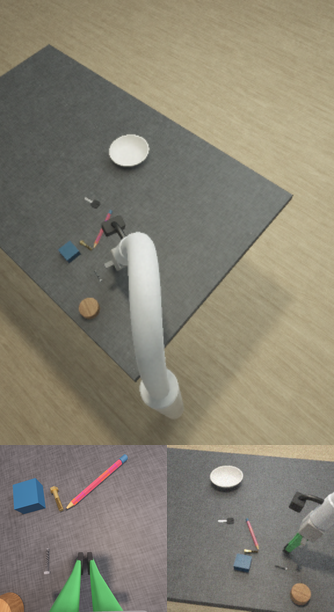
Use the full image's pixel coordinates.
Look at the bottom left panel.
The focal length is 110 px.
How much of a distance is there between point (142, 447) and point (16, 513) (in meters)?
0.244

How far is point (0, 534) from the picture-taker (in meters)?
0.205

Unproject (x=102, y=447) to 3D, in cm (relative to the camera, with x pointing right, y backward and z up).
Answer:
(3.5, -20.2, 14.3)

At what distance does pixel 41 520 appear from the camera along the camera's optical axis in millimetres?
195

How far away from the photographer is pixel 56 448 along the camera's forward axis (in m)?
0.220

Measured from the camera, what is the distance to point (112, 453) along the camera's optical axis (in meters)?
0.196

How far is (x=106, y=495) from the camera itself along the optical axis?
182 millimetres

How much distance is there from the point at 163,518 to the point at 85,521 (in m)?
0.114

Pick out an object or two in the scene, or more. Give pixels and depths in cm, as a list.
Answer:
- block [28, 496]: 18.3 cm
- pencil [98, 481]: 18.0 cm
- bolt [58, 500]: 18.6 cm

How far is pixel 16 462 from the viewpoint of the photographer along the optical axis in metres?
0.232

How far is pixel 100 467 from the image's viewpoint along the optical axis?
19.5 centimetres

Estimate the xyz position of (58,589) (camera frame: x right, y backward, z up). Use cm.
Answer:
(-3.6, -16.7, -8.9)

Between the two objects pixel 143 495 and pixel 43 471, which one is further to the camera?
pixel 43 471

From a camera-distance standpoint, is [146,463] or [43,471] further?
[43,471]

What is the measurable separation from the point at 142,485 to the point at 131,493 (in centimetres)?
2.1

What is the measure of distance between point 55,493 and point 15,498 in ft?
0.210

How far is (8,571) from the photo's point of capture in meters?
0.188
